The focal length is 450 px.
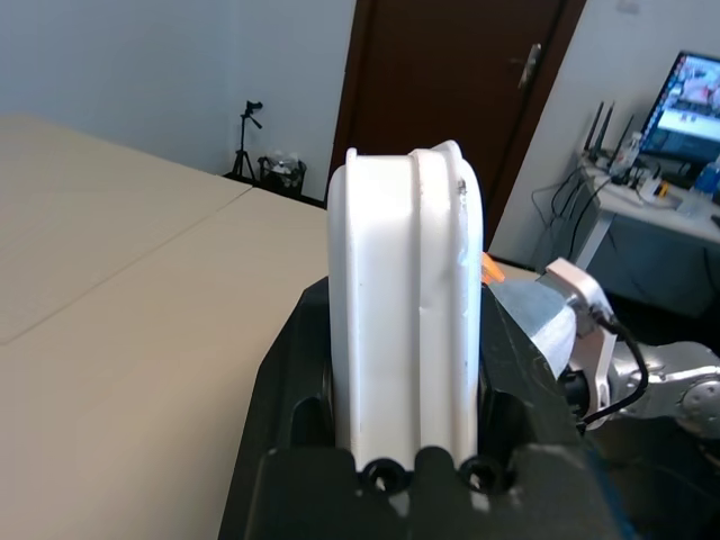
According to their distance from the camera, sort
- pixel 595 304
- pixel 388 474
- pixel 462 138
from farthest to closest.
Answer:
pixel 462 138
pixel 595 304
pixel 388 474

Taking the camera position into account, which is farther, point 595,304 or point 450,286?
point 595,304

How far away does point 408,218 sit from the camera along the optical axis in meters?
0.08

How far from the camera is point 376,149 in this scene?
2.30 metres

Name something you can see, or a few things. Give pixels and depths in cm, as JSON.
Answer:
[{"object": "case", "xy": [407, 316], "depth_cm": 8.3}]

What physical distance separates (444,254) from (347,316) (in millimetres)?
21

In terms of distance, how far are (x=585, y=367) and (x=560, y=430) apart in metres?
0.29

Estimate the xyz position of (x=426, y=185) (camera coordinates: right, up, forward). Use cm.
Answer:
(1.2, 1.6, 8.2)

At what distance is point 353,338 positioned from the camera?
3.26 inches

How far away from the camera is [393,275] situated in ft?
0.27

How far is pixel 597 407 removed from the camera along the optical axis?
321 millimetres

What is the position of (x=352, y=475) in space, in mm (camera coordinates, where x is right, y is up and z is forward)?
(-1, -29, 62)

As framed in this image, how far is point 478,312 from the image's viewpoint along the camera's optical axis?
8.5cm

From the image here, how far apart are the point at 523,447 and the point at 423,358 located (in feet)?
0.08

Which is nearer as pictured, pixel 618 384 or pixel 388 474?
pixel 388 474

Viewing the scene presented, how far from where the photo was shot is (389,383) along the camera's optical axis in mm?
84

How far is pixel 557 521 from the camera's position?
56 millimetres

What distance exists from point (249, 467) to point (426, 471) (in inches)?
1.06
